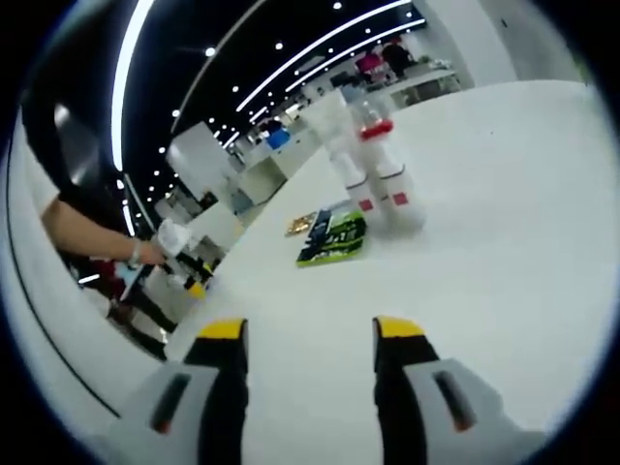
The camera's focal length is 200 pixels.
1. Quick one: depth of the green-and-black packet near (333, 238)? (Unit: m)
0.310 m
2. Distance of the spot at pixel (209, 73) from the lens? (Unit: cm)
249.2 cm
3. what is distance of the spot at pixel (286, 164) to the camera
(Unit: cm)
284.4 cm
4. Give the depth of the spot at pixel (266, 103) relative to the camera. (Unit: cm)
459.8 cm
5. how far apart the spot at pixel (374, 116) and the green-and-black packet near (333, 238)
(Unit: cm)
18.6 cm
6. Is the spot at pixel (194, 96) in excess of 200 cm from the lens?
Yes
